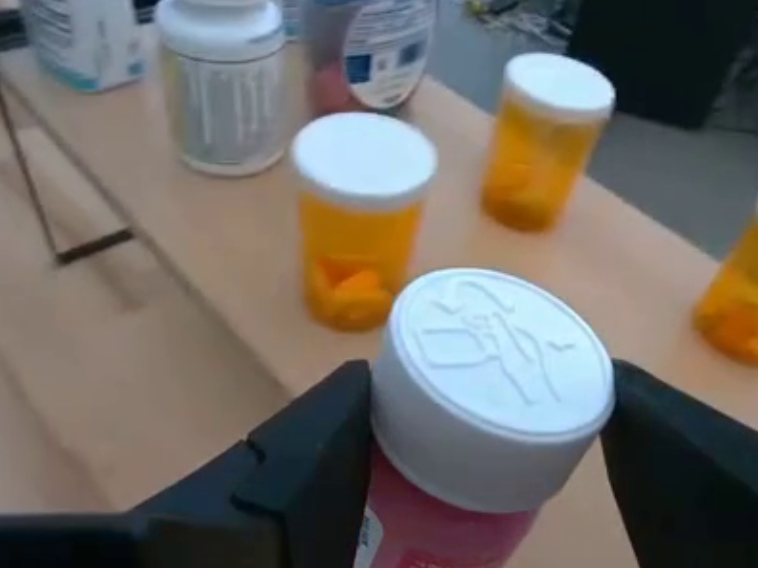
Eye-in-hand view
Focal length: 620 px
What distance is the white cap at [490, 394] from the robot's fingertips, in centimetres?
2.0 cm
